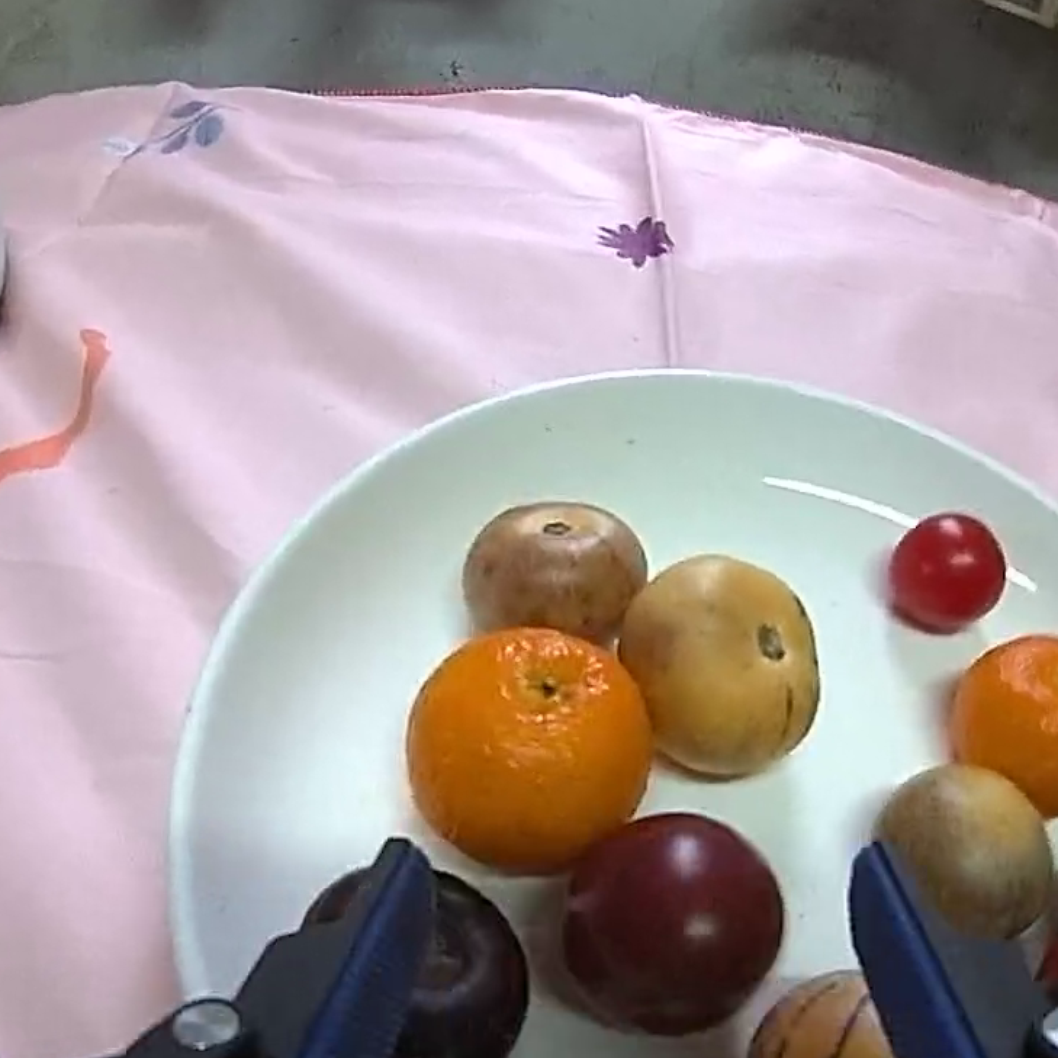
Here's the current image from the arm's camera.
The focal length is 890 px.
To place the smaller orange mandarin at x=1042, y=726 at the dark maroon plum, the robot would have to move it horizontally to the left in the image.
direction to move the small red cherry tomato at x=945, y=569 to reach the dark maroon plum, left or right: left
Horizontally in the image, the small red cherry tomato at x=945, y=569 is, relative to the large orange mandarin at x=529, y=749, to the right.
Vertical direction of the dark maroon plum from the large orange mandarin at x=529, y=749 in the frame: down
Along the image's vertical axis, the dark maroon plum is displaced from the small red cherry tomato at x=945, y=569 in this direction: down.
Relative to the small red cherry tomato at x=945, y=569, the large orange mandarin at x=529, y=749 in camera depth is closer.
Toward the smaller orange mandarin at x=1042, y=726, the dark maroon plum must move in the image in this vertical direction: up.
